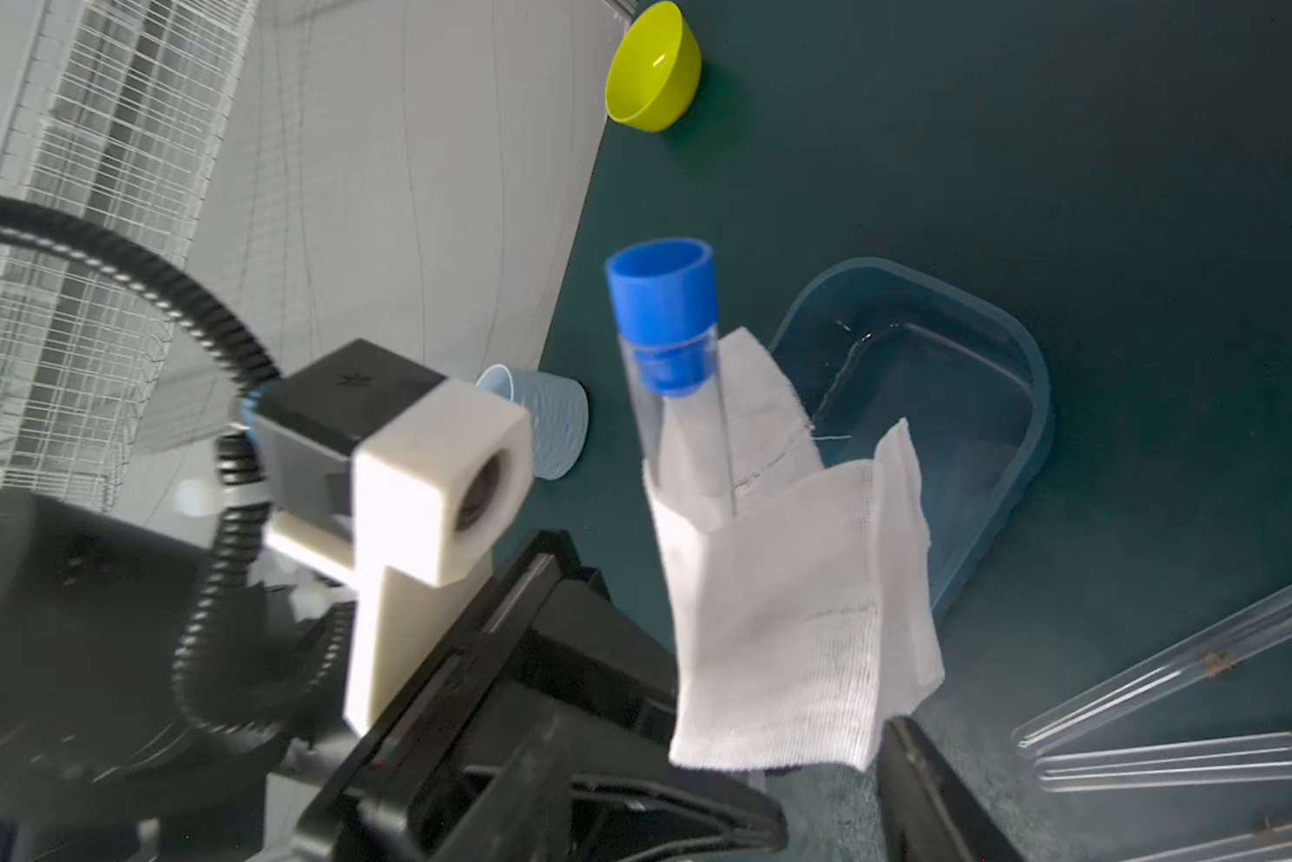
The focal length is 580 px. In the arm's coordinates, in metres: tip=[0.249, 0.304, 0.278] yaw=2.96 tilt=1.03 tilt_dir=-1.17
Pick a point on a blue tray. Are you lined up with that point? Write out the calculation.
Blue tray: pixel (1008, 420)
Spot straight below the gripper: (822, 737)
Error right in the picture ≈ -0.015 m (measured parallel to the ground, though from here the point appears right of the landing spot)
Error up in the picture ≈ 0.127 m
Picture right, in the arm's axes = (cos(yaw), sin(yaw)) = (cos(2.96), sin(2.96)) = (-0.984, 0.181)
Picture up, in the arm's axes = (-sin(yaw), cos(yaw)) = (-0.181, -0.984)
Move = error right × picture right + error up × picture up = -0.015 × (-0.984, 0.181) + 0.127 × (-0.181, -0.984) = (-0.008, -0.128) m
Target = tip + move = (0.249, 0.304) + (-0.008, -0.128) = (0.241, 0.176) m
Distance to move = √((-0.008)² + (-0.128)²) = 0.128 m
Lined up (within 0.02 m)? 0.128 ≥ 0.02, so no
